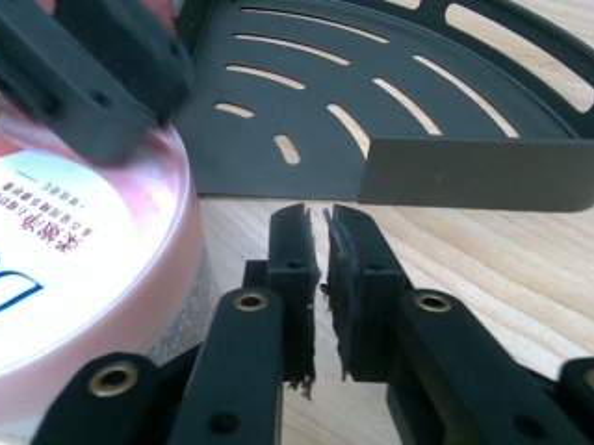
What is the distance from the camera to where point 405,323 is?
68mm

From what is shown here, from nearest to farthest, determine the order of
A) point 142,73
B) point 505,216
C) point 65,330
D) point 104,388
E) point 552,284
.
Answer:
point 104,388
point 65,330
point 142,73
point 552,284
point 505,216

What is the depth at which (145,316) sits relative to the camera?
0.091 metres

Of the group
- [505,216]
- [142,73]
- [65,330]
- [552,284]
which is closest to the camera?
[65,330]

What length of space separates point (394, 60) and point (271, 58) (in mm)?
80

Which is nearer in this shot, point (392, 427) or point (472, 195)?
point (392, 427)

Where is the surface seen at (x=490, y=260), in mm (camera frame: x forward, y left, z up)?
(173, -81, -16)

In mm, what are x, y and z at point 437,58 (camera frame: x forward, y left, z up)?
(267, -91, 107)

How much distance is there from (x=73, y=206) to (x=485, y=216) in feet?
0.553

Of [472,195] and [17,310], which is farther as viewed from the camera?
[472,195]

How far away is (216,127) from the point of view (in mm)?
222

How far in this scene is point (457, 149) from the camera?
0.533ft

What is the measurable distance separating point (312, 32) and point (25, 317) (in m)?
0.269

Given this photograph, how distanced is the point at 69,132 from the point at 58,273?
0.034m

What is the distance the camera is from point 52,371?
0.079 m

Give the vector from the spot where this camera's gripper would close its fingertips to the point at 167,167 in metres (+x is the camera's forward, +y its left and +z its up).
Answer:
(-0.007, 0.038, 0.021)

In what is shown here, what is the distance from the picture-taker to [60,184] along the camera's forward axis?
100 mm

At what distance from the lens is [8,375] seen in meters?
0.073

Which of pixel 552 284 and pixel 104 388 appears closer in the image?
pixel 104 388

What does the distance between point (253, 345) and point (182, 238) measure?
44mm

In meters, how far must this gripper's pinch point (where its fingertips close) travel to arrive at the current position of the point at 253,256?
0.063

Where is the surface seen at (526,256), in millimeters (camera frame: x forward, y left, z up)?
(175, -97, -15)

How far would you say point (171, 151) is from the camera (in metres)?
0.109

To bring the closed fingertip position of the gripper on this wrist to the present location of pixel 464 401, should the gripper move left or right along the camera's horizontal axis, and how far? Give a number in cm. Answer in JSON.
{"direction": "right", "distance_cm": 1.7}

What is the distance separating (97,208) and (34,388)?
0.041m

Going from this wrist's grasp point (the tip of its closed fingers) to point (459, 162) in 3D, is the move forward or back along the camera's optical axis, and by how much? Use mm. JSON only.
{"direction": "forward", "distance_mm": 55}

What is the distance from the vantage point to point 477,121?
0.227m
